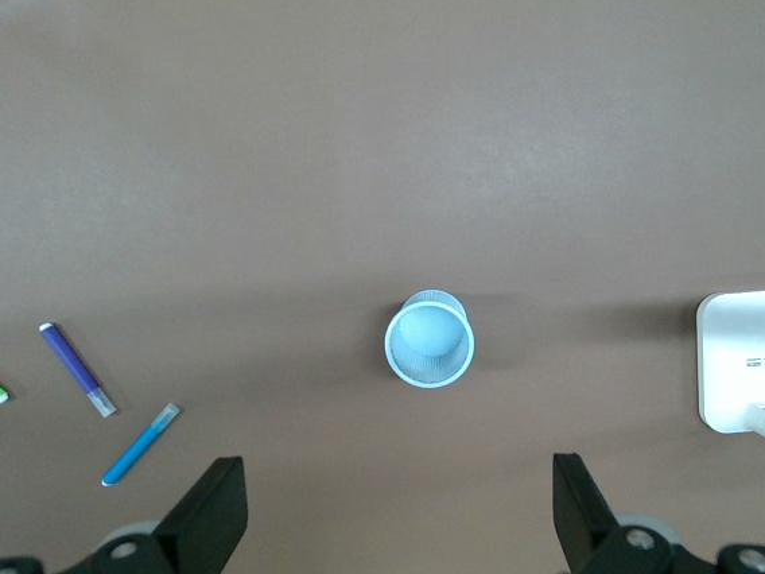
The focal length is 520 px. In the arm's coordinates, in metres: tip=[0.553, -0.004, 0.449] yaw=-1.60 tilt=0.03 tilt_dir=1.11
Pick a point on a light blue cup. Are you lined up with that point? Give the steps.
Light blue cup: at (428, 342)
Where the gripper would land: (433, 286)
Gap right in the picture ≈ -0.006 m
Gap up in the picture ≈ -0.064 m
Picture right, in the arm's axes = (cos(yaw), sin(yaw)) = (cos(-1.60), sin(-1.60)) = (-0.029, -1.000)
Picture up, in the arm's axes = (-sin(yaw), cos(yaw)) = (1.000, -0.029)
Move = gap right × picture right + gap up × picture up = -0.006 × (-0.029, -1.000) + (-0.064) × (1.000, -0.029) = (-0.064, 0.008) m
Target = tip + move = (0.553, -0.004) + (-0.064, 0.008) = (0.489, 0.004) m
Length of the move = √((-0.064)² + 0.008²) = 0.064 m
Lined up (within 0.02 m)? 0.064 ≥ 0.02, so no
